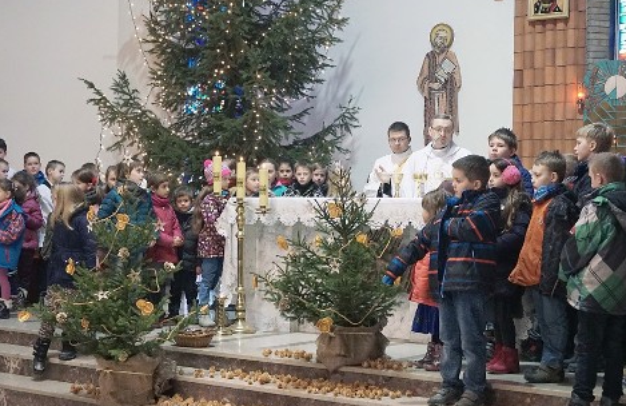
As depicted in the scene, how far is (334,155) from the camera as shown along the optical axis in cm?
1304

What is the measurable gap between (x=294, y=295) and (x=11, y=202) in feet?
11.3

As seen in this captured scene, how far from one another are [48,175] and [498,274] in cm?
598

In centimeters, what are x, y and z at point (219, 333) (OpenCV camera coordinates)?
(-72, 100, 826)

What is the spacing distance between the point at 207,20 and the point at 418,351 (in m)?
5.83

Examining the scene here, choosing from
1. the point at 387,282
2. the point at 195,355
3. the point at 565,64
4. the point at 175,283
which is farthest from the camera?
the point at 565,64

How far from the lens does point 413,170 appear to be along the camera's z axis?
864 centimetres

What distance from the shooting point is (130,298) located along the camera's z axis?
22.9 feet

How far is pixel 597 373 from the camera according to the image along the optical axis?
571 cm

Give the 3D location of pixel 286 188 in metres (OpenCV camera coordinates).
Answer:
(-0.25, -0.13, 10.08)

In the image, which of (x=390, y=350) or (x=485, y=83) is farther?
(x=485, y=83)

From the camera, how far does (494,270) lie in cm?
595

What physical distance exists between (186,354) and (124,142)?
5796 millimetres

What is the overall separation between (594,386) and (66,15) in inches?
397

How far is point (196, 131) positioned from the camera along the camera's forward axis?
12401 millimetres

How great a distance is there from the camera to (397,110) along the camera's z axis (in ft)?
41.7

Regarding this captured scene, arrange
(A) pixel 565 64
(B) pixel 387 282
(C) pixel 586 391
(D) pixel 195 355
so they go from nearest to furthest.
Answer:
(C) pixel 586 391 → (B) pixel 387 282 → (D) pixel 195 355 → (A) pixel 565 64

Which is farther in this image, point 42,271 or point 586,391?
point 42,271

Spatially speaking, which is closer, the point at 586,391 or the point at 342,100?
the point at 586,391

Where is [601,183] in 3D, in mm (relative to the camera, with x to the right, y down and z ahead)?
(1478, -99, 5427)

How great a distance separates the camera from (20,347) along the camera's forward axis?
8461 mm

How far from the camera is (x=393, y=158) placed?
30.8 feet

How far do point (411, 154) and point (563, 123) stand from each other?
2.84 metres
